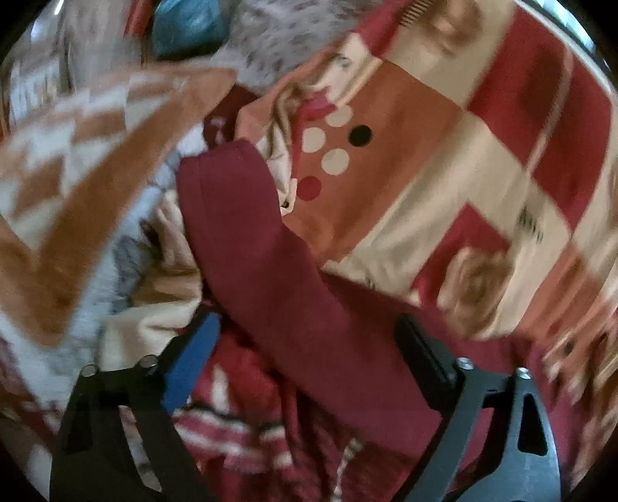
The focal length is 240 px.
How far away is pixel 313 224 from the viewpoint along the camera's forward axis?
26.7 cm

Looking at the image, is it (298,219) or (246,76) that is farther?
(246,76)

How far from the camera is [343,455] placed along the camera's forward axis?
111 millimetres

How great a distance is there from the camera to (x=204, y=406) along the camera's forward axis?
116 millimetres

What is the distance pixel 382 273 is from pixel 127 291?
0.233 metres

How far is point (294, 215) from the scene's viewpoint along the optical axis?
0.261 meters

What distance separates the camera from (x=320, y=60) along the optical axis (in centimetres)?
23.1

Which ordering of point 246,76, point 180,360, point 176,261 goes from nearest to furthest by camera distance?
point 180,360 → point 176,261 → point 246,76

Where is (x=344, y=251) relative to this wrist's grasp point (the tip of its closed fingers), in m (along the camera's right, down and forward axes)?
(0.043, -0.036, 0.132)

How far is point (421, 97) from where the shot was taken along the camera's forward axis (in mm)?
238

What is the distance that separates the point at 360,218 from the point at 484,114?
23.6 centimetres

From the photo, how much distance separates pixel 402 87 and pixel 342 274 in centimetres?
26.3

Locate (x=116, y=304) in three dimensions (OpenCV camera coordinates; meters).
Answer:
(-0.138, 0.037, 0.130)

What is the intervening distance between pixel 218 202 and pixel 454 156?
10.88 inches

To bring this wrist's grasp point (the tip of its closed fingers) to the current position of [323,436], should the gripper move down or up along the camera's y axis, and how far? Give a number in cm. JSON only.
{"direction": "down", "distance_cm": 8.1}

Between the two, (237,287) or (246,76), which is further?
(246,76)

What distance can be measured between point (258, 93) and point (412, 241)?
0.262 meters

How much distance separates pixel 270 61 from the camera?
334 mm

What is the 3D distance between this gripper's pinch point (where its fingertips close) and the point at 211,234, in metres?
0.095

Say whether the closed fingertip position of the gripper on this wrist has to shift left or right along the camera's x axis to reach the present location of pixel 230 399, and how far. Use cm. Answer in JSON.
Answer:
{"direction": "left", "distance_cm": 4.9}

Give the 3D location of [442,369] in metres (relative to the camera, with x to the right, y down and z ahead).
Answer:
(0.046, 0.039, 0.064)

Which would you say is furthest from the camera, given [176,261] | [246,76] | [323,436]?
[246,76]

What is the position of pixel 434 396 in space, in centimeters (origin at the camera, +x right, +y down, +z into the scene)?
(4.4, 4.9, 6.2)

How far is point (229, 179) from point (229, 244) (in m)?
0.053

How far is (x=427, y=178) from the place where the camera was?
25.5 cm

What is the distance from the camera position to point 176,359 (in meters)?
0.066

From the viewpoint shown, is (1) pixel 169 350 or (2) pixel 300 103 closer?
(1) pixel 169 350
